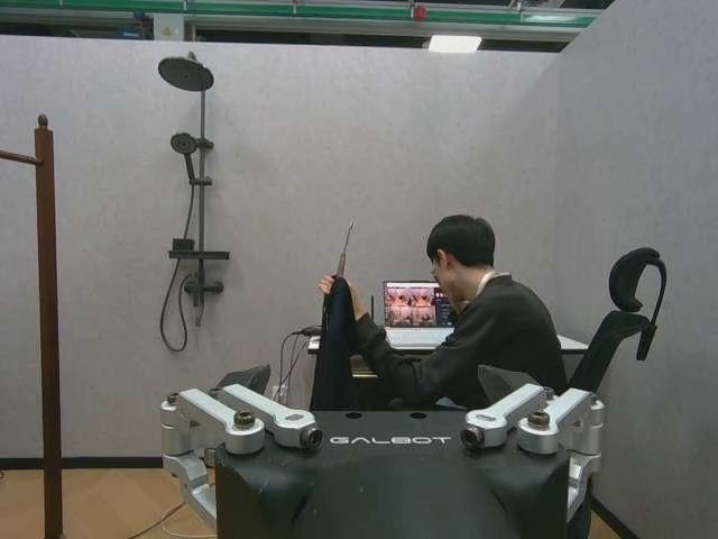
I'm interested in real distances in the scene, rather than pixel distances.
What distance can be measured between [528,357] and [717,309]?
702mm

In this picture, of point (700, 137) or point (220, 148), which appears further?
point (220, 148)

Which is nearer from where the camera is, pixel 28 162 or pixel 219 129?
pixel 28 162

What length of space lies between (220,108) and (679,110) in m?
1.957

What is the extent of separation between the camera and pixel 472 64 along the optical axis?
226.0cm

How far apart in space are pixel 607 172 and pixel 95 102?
2.453 m

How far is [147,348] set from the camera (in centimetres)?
225.1

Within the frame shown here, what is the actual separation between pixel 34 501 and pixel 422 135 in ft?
8.299

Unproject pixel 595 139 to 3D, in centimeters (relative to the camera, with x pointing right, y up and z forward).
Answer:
(108.1, 59.4, 195.3)

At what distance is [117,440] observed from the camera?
2.261 meters

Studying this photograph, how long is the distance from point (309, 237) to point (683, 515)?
1841mm

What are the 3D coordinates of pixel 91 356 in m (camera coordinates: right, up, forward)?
(-1.352, -0.435, 2.242)

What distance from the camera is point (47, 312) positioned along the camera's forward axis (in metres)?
1.413

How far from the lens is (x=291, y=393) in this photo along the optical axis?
223.8 cm

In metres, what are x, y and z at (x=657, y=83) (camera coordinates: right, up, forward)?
(1.108, 0.687, 1.585)

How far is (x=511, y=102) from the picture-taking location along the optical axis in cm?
227.4

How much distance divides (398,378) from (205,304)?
4.670 feet

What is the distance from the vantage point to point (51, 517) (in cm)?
145.5

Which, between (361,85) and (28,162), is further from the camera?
(361,85)

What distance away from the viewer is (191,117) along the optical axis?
222.1cm

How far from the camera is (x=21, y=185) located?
2203 mm
